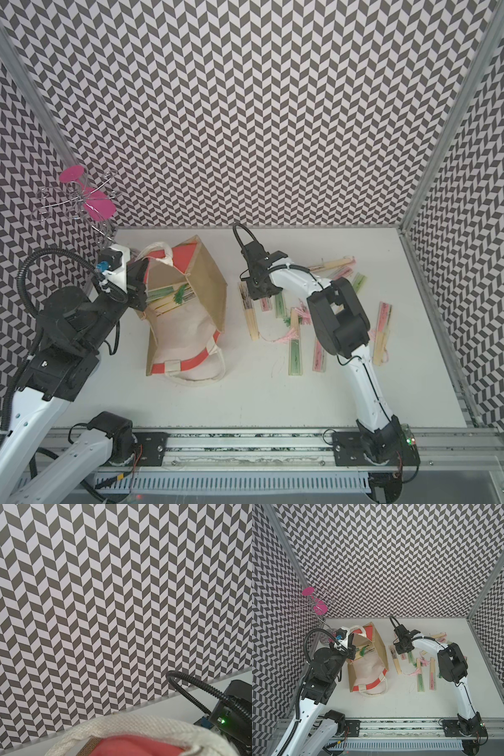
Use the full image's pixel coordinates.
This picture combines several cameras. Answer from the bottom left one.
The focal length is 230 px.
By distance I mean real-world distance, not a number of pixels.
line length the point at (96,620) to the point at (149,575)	165 millimeters
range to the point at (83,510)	480 millimeters
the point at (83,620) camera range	545 millimeters
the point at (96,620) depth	559 millimeters
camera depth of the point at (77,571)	509 millimeters
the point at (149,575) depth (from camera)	585 millimeters
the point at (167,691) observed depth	725 millimeters
